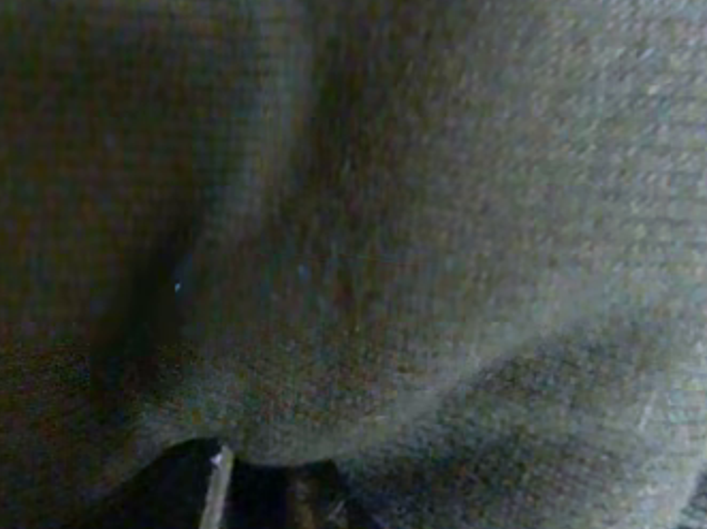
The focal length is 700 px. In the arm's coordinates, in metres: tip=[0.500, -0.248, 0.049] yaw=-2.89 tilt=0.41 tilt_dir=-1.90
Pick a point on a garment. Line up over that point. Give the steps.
Garment: at (216, 143)
Spot straight below the gripper: (257, 476)
Offset right in the picture ~ -0.006 m
Offset up in the picture ~ 0.045 m
Picture right, in the arm's axes = (cos(yaw), sin(yaw)) = (cos(-2.89), sin(-2.89)) = (-0.969, -0.249)
Picture up, in the arm's axes = (-sin(yaw), cos(yaw)) = (0.249, -0.969)
Move = offset right * picture right + offset up * picture up = -0.006 * (-0.969, -0.249) + 0.045 * (0.249, -0.969) = (0.017, -0.042) m
New position = tip + move = (0.500, -0.248) + (0.017, -0.042) = (0.517, -0.290) m
Length of the move = sqrt(0.017**2 + (-0.042)**2) = 0.045 m
Lined up to begin with (within 0.02 m)? 0.045 >= 0.02, so no
